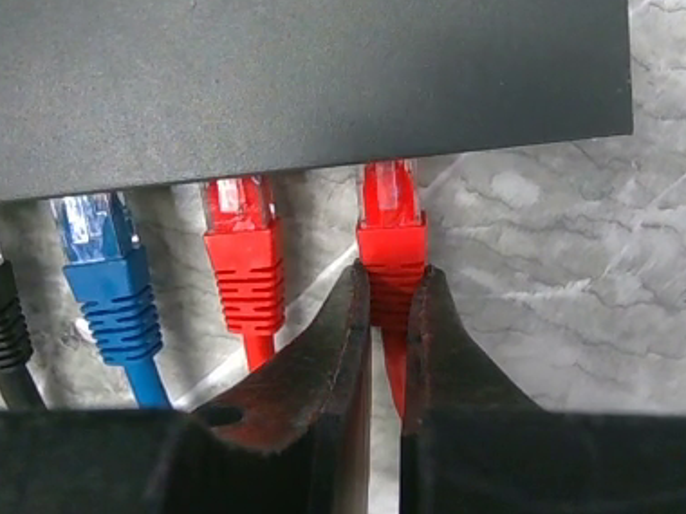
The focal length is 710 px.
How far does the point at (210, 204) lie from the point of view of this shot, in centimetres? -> About 13.6 cm from the camera.
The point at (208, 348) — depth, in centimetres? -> The point at (208, 348) sits about 16.4 cm away.
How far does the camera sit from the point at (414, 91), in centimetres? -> Roughly 11.6 cm.
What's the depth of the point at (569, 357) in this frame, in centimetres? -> Around 15.5 cm.
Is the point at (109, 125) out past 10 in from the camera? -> no
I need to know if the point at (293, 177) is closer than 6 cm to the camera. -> no
